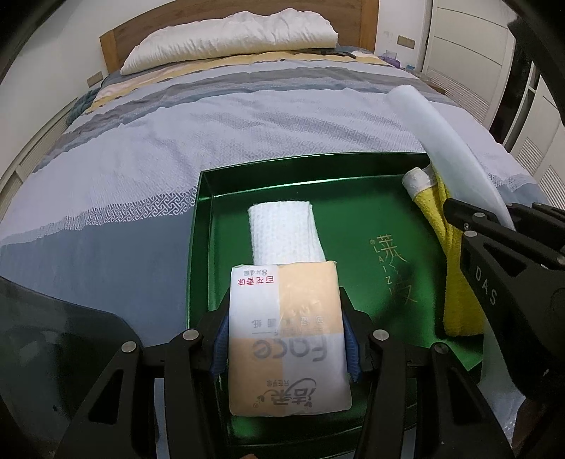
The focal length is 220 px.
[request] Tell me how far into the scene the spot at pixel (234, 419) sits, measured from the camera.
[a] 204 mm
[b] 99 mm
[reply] b
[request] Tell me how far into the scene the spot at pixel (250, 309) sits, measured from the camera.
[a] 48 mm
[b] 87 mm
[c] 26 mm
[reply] b
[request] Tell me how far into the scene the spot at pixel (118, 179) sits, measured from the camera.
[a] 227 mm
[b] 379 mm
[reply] a
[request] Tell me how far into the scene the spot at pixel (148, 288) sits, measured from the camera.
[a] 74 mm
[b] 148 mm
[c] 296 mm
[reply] b
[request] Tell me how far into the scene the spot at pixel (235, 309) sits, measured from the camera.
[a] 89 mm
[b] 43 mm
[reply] a
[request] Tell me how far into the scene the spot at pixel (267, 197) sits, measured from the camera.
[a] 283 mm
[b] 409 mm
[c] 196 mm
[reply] c
